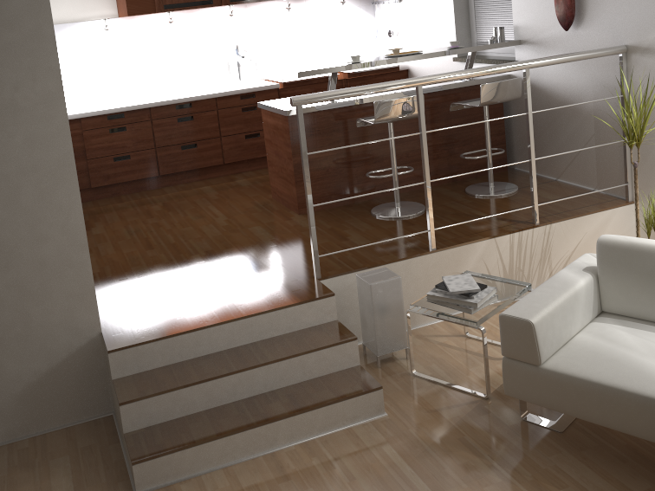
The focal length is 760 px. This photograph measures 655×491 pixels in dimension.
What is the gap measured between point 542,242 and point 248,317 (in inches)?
80.8

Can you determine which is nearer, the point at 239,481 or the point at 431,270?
the point at 239,481

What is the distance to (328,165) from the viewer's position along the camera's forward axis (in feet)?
18.5

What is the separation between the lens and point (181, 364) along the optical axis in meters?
3.91

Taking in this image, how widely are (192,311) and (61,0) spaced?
4.07 m

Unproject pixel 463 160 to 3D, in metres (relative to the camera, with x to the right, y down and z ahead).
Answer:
(1.09, -0.68, 6.09)

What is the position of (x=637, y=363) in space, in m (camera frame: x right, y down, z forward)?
(1.27, 0.47, 3.31)

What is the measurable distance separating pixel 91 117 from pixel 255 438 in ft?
12.8

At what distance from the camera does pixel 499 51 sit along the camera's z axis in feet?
20.8

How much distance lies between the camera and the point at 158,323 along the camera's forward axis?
402 cm

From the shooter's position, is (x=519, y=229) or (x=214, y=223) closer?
(x=519, y=229)

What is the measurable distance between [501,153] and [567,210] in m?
0.80

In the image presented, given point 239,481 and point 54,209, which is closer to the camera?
point 239,481

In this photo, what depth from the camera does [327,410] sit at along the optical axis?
374cm

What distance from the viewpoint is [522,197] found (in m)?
5.53

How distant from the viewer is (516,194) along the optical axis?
221 inches

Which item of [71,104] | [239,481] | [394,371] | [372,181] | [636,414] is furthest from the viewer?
[71,104]

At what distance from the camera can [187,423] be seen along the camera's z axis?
367 cm

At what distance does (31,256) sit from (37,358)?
0.53m

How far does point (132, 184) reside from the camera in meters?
6.82

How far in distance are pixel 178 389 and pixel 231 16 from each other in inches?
167

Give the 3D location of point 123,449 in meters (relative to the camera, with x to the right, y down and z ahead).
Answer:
(-0.97, 0.96, 3.79)

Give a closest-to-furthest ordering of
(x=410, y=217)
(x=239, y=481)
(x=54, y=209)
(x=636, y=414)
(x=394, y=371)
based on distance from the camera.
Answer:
(x=636, y=414) < (x=239, y=481) < (x=54, y=209) < (x=394, y=371) < (x=410, y=217)
